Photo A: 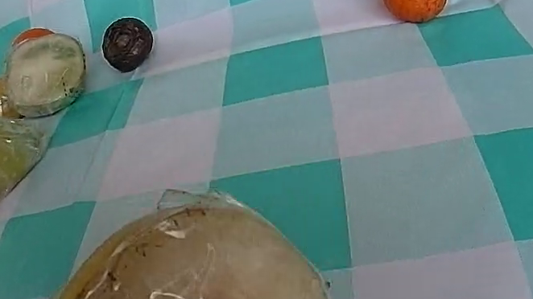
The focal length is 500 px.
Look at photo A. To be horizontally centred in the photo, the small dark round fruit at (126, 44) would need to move right.
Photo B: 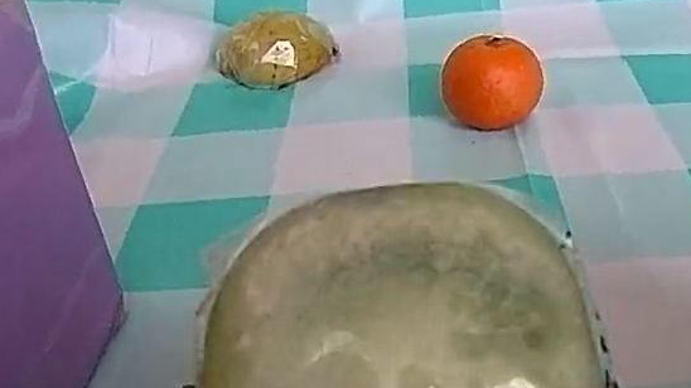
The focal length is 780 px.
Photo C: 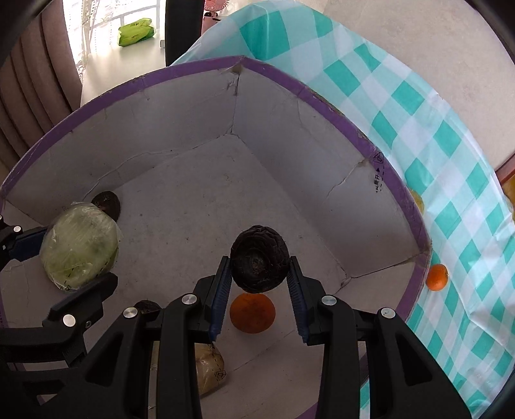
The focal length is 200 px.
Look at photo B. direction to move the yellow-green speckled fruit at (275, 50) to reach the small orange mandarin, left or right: right
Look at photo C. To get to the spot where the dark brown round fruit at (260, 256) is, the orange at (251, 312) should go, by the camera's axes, 7 mm to the right, 54 mm up and 34 mm back.
